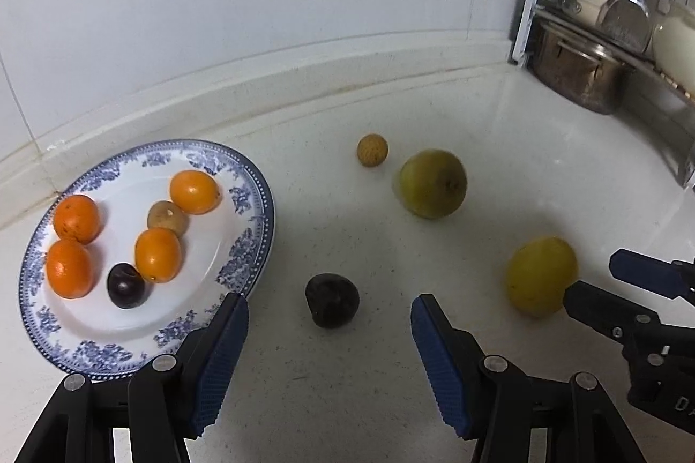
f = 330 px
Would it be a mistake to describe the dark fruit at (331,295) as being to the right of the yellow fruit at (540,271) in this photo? yes
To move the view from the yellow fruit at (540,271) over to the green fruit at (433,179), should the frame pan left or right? left
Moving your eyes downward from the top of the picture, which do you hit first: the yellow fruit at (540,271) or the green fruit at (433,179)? the green fruit
